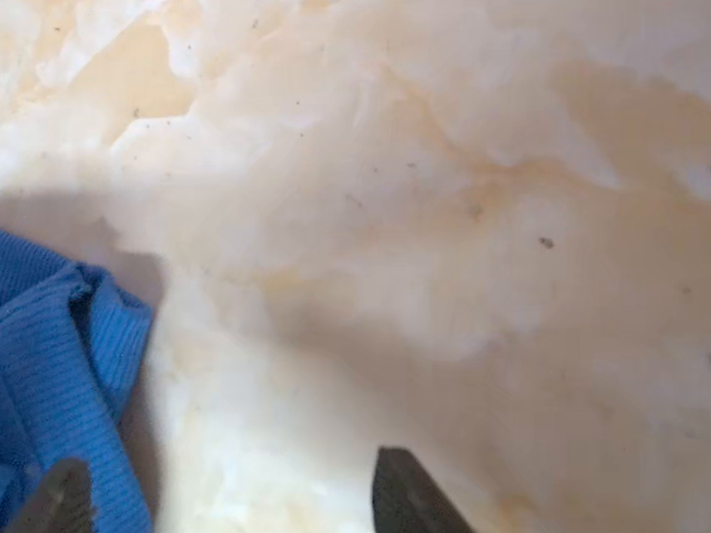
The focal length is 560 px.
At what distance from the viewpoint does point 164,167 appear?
0.134 meters

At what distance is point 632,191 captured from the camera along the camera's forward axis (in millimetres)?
107

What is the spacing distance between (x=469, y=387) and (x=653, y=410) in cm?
2.8

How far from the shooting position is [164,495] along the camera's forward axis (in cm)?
13.7

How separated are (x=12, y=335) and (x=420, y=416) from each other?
0.093 m

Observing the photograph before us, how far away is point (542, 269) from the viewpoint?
0.112 meters

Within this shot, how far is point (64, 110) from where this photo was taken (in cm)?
14.3

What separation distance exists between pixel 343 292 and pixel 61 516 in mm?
66

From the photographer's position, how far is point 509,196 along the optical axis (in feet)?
0.369

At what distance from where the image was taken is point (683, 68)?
104 mm

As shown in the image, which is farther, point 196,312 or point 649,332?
point 196,312

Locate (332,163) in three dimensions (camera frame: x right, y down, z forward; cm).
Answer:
(-0.6, -2.1, 12.2)

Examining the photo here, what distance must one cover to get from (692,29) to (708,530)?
0.245ft

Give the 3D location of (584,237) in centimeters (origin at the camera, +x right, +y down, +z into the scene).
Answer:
(3.8, -0.6, 11.0)

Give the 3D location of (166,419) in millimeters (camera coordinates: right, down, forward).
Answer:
(-47, 35, 136)

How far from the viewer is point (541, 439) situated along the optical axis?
113 mm

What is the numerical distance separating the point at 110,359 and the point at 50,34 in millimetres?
92

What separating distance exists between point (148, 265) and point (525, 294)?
0.279 feet

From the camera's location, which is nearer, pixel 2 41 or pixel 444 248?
pixel 444 248

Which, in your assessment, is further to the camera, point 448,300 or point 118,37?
point 118,37

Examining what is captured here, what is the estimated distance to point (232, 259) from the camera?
0.424ft
